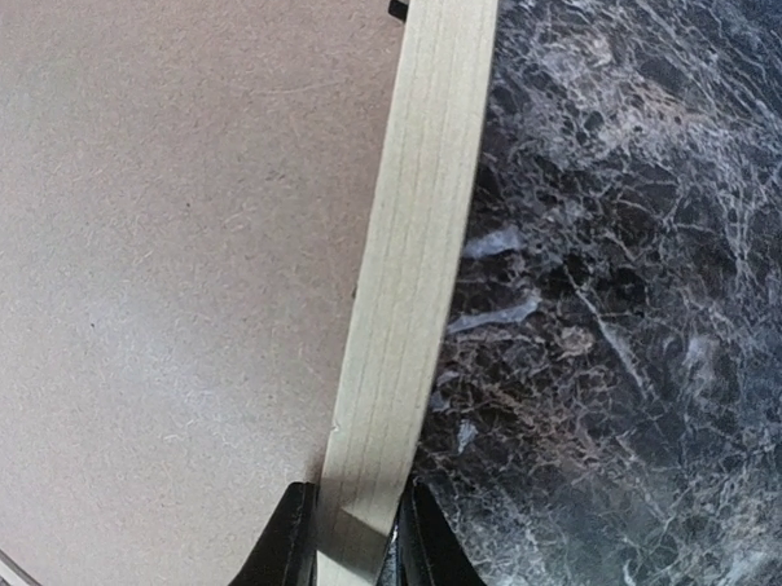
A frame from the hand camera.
| the marble at (602, 443) lateral offset from jaws | 2.5 inches to the right |
| remaining end effector advance to the marble at (602, 443) | 0.3 inches |
